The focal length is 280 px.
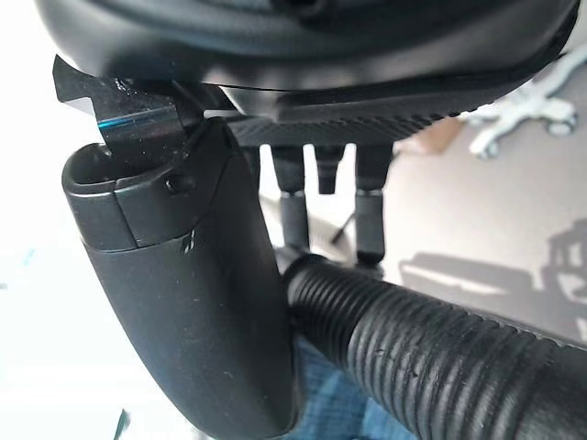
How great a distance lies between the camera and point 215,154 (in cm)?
6.1

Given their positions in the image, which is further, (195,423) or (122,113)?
(195,423)

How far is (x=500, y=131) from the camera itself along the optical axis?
2.648ft

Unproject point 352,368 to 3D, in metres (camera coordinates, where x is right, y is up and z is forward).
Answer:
(0.015, -0.036, 0.071)

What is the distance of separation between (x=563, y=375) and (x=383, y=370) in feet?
0.102

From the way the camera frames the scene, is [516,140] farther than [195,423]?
Yes

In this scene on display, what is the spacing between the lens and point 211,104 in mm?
63

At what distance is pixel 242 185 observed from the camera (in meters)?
0.068

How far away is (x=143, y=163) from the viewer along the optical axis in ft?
0.189

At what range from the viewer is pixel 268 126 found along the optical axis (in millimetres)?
83

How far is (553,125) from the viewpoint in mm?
742

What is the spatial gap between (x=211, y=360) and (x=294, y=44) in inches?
2.78

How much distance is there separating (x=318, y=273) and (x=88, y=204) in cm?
6.4

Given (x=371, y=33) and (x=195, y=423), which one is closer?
(x=371, y=33)

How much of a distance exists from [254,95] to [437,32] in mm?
33

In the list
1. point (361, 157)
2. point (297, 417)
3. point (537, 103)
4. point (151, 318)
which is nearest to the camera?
point (151, 318)

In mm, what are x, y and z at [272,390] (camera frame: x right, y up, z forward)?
(-6, -47, 80)

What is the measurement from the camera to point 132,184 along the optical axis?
0.053 m

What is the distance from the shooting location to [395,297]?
0.229ft

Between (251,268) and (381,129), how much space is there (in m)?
0.054

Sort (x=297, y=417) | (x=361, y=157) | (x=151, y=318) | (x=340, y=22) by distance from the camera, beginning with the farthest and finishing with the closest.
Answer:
(x=361, y=157) → (x=297, y=417) → (x=151, y=318) → (x=340, y=22)

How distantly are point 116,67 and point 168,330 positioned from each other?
0.055 meters

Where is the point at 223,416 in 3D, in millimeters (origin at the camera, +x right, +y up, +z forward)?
(-20, -53, 77)
